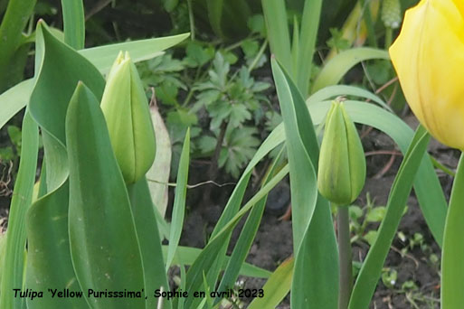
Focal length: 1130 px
Q1. How far does the yellow tulip flower at [454, 59] sit from the small green bud at [128, 119]?
A1. 0.135 meters

Q2. what depth is the small green bud at [128, 119] at
A2. 0.449 meters

Q3. Which one's further back, the yellow tulip flower or the tulip leaf at [99, 207]?
A3. the tulip leaf

Q4. What is the distance between the camera and point [425, 109]?
A4. 0.407 meters

Q5. Let me check the distance from the tulip leaf at [99, 207] to point [99, 223].
A5. 0.009 meters

Q6. Point [99, 223] — depth?
A6. 0.458 meters

